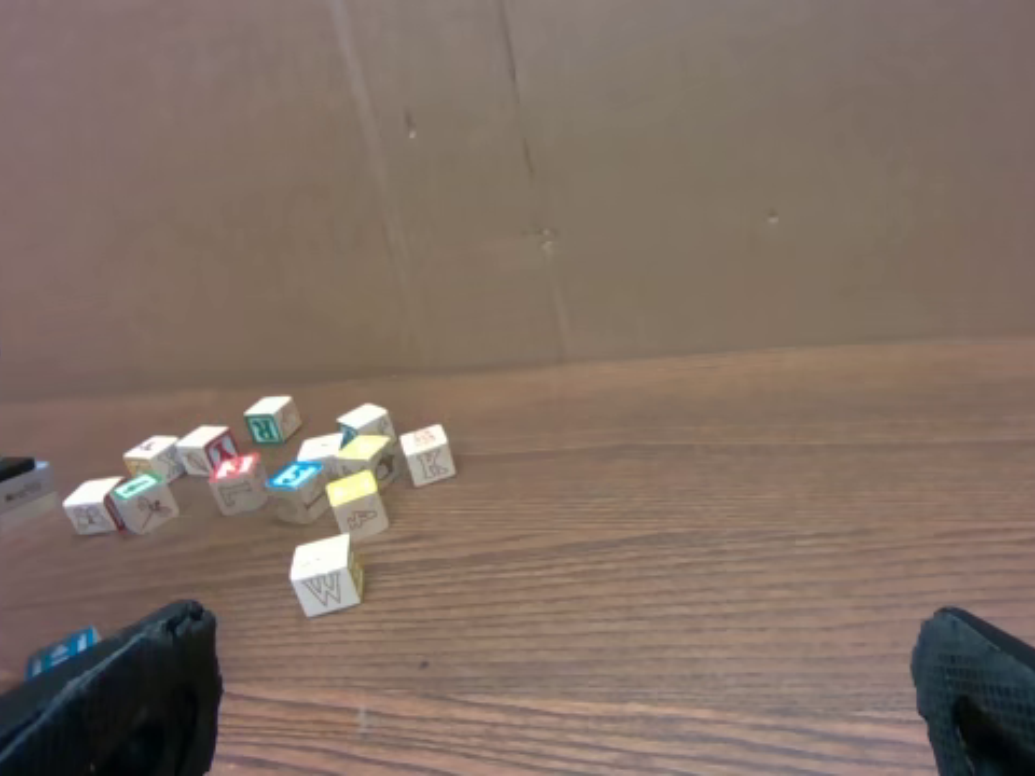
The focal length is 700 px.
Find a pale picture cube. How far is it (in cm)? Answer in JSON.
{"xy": [274, 417], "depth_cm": 58.6}
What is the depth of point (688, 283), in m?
0.608
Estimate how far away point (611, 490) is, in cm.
45.9
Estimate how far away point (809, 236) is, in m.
0.571
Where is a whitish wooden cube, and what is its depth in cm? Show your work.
Position in the image: (326, 572)
Edge pixels: (318, 543), (336, 611)
Apparent size = sqrt((336 - 318)^2 + (611 - 543)^2) = 70 px
Real size: about 3.9 cm
Distance from the camera = focal length * real size / apparent size = 700 * 3.9 / 70 = 39.0 cm
